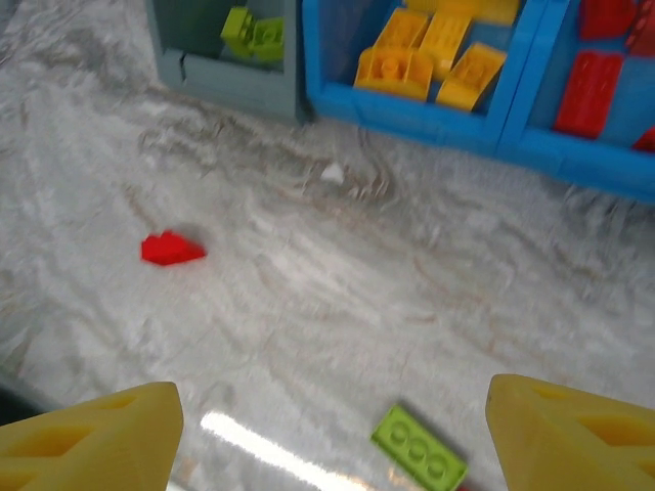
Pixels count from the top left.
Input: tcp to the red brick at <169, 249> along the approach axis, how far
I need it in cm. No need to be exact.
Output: Roughly 25 centimeters.
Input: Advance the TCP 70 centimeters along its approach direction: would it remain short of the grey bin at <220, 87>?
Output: no
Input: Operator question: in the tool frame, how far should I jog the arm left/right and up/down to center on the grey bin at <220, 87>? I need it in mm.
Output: Go 96 millimeters left and 49 millimeters up.
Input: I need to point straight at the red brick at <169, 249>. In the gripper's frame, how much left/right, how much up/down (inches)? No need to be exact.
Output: Go 5 inches left and 3 inches down.
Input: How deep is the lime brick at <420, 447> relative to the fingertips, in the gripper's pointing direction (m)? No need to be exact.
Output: About 0.12 meters, forward only.
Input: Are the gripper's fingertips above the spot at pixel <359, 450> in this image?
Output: Yes.
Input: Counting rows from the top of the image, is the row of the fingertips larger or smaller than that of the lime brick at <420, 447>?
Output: The row number is smaller for the fingertips.
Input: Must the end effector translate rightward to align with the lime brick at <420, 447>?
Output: yes
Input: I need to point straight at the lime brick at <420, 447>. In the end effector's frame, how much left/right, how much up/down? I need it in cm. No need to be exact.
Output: Go 6 centimeters right and 18 centimeters down.
